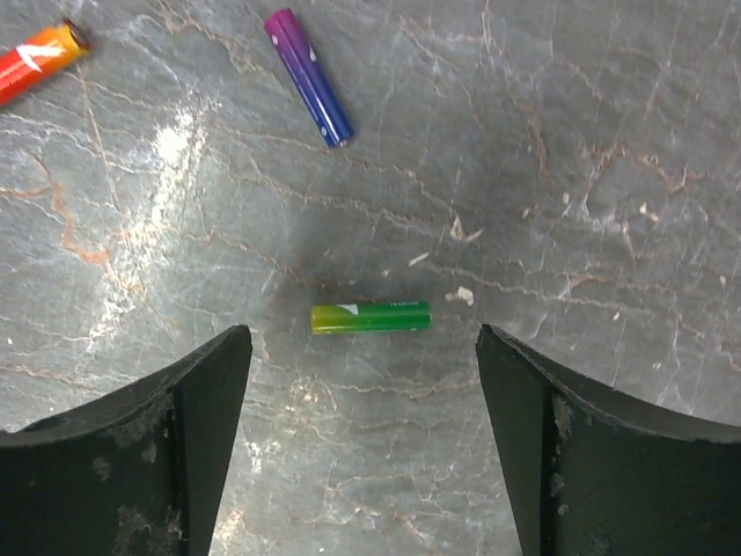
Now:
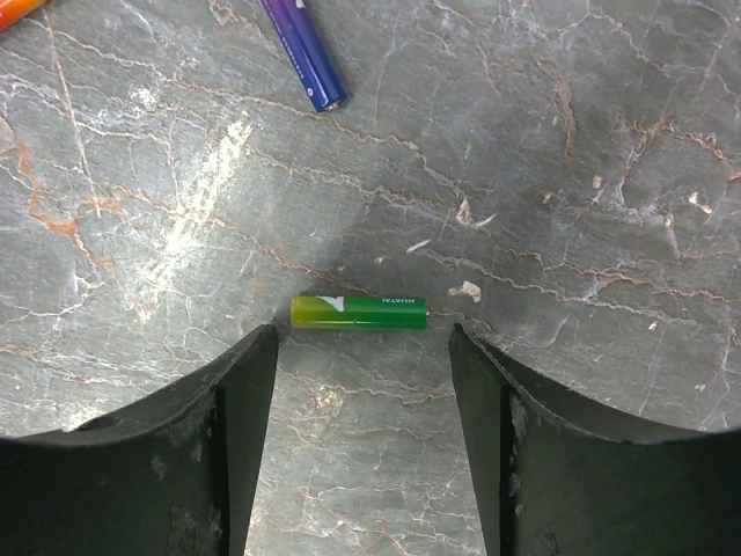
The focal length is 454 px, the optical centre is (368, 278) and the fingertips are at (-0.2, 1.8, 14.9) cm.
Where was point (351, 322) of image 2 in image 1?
[364, 326]
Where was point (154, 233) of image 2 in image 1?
[182, 259]
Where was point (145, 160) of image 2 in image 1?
[172, 194]
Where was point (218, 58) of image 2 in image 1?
[238, 102]
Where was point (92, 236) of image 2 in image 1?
[123, 265]
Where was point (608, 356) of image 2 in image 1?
[582, 344]
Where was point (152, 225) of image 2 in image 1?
[180, 252]
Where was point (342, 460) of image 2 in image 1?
[357, 452]
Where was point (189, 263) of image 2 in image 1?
[214, 284]
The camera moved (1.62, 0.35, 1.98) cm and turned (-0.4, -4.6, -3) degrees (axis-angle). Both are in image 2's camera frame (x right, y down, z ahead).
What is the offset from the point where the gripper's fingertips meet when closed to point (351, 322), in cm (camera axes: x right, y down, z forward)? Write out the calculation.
Match in image 1: (364, 326)
Lens distortion: small
Corrected for the turn = (364, 326) rotated by (0.4, 4.6, 3) degrees = (398, 324)
Parallax in x = 398 - 351 = 47 px
Pixels from centre = 398 - 368 = 30 px
Depth = (focal length * move right - pixels from centre * move ahead) / parallax = (454 * 1.62 - 30 * 1.98) / 47 = (735.48 - 59.4) / 47 = 676.08 / 47 = 14.4 cm
Right of the camera = (x - centre x) * depth / focal length = (351 - 368) * 14.4 / 454 = -0.5 cm
Down from the camera = (y - centre y) * depth / focal length = (322 - 278) * 14.4 / 454 = 1.4 cm
Offset = (right, down, depth) - fingertips = (-0.5, 1.4, 14.4) - (-0.2, 1.8, 14.9) = (-0.3, -0.4, -0.5) cm
Between the fingers? yes
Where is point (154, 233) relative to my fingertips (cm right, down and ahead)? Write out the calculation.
Match in image 1: (182, 259)
Lens distortion: small
Corrected for the turn = (182, 259) rotated by (0.4, 4.6, 3) degrees = (224, 248)
Parallax in x = 224 - 154 = 70 px
Pixels from centre = 224 - 368 = -144 px
Depth = (focal length * move right - pixels from centre * move ahead) / parallax = (454 * 1.62 - (-144) * 1.98) / 70 = (735.48 - (-285.12)) / 70 = 1020.6 / 70 = 14.6 cm
Right of the camera = (x - centre x) * depth / focal length = (154 - 368) * 14.6 / 454 = -6.9 cm
Down from the camera = (y - centre y) * depth / focal length = (233 - 278) * 14.6 / 454 = -1.4 cm
Offset = (right, down, depth) - fingertips = (-6.9, -1.4, 14.6) - (-0.2, 1.8, 14.9) = (-6.7, -3.2, -0.3) cm
Between the fingers? no
